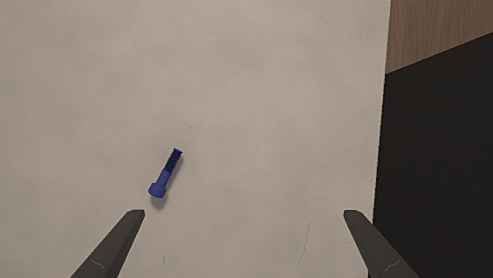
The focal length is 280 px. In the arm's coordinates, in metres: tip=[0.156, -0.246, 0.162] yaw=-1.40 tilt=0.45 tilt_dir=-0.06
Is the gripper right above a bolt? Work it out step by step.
Bolt: pixel (165, 175)
Spot straight below the gripper: (226, 174)
Error right in the picture: about -0.046 m
Error up in the picture: about 0.002 m
Picture right, in the arm's axes = (cos(yaw), sin(yaw)) = (cos(-1.40), sin(-1.40)) = (0.170, -0.985)
Picture up, in the arm's axes = (-sin(yaw), cos(yaw)) = (0.985, 0.170)
Move = error right * picture right + error up * picture up = -0.046 * (0.170, -0.985) + 0.002 * (0.985, 0.170) = (-0.006, 0.046) m
Goal = tip + move = (0.156, -0.246) + (-0.006, 0.046) = (0.150, -0.200) m
Distance to move = sqrt((-0.006)^2 + 0.046^2) = 0.046 m
Lined up (within 0.02 m)? 0.046 >= 0.02, so no
